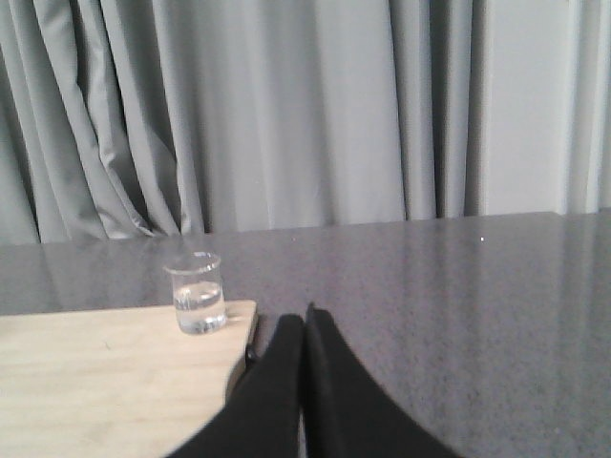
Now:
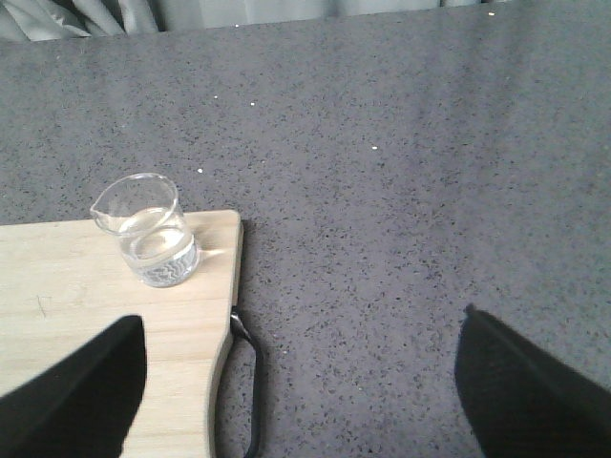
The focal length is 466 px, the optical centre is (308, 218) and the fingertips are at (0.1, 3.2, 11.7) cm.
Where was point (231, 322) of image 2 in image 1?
[246, 352]
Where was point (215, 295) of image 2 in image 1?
[235, 337]
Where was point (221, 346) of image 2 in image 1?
[237, 360]
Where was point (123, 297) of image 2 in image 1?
[168, 340]
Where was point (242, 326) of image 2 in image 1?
[253, 357]
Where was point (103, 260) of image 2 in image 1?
[156, 324]
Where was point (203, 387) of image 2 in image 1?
[223, 378]
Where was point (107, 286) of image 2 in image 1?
[157, 336]
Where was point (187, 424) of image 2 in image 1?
[209, 393]
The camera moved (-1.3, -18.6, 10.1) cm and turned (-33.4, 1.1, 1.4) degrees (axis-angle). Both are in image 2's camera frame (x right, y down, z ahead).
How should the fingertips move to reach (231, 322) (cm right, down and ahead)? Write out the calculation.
Same point in image 1: (246, 352)
Lens distortion: small
Corrected for the turn = (246, 352) rotated by (33.4, -1.1, -1.4) degrees = (236, 74)
Parallax in y = 74 - 322 = -248 px
Pixels from centre = 74 - 218 = -144 px
Depth = (focal length × move down - pixels from centre × move ahead) / parallax = (466 × (-18.6) - (-144) × 10.1) / (-248) = (-8667.6 - (-1454.4)) / (-248) = -7213.2 / (-248) = 29.1 cm
Right of the camera = (x - centre x) × depth / focal length = (231 - 308) × 29.1 / 466 = -4.8 cm
Down from the camera = (y - centre y) × depth / focal length = (322 - 218) × 29.1 / 466 = 6.5 cm
From the fingertips = (right, down, depth) - fingertips = (-4.8, 6.5, 29.1) - (0.1, 3.2, 11.7) = (-4.9, 3.3, 17.4) cm
Between the fingers? no
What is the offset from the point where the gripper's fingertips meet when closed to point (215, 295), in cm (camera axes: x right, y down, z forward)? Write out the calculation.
Same point in image 1: (235, 337)
Lens distortion: small
Corrected for the turn = (235, 337) rotated by (33.4, -1.1, -1.4) degrees = (223, 59)
Parallax in y = 59 - 295 = -236 px
Pixels from centre = 59 - 218 = -159 px
Depth = (focal length × move down - pixels from centre × move ahead) / parallax = (466 × (-18.6) - (-159) × 10.1) / (-236) = (-8667.6 - (-1605.9)) / (-236) = -7061.7 / (-236) = 29.9 cm
Right of the camera = (x - centre x) × depth / focal length = (215 - 308) × 29.9 / 466 = -6.0 cm
Down from the camera = (y - centre y) × depth / focal length = (295 - 218) × 29.9 / 466 = 4.9 cm
From the fingertips = (right, down, depth) - fingertips = (-6.0, 4.9, 29.9) - (0.1, 3.2, 11.7) = (-6.1, 1.7, 18.2) cm
Between the fingers? no
